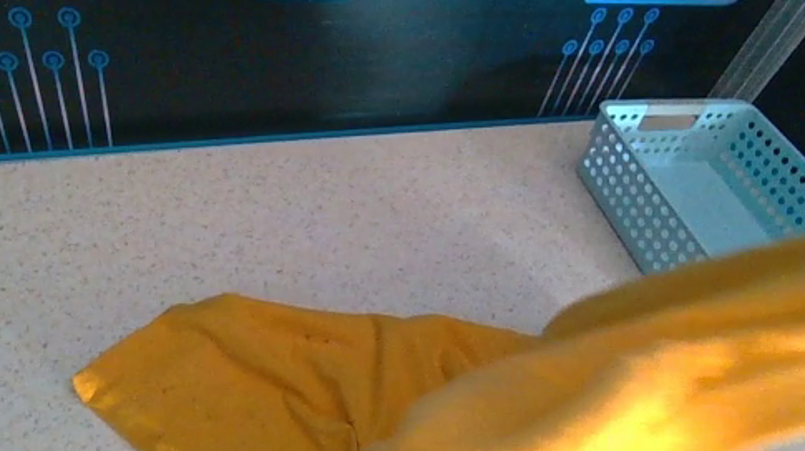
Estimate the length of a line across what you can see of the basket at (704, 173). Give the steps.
True size ≈ 22.4 cm
Opposite edges: (593, 196), (796, 146)
Apparent size = sqrt((796 - 593)^2 + (196 - 146)^2) = 209 px
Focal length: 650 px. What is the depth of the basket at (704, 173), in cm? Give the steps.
Depth = focal length * true size / apparent size = 650 * 22.4 / 209 = 69.7 cm
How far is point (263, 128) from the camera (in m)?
0.681
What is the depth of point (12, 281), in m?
0.508
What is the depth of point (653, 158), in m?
0.747
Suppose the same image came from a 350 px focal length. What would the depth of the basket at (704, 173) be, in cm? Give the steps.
Depth = focal length * true size / apparent size = 350 * 22.4 / 209 = 37.5 cm
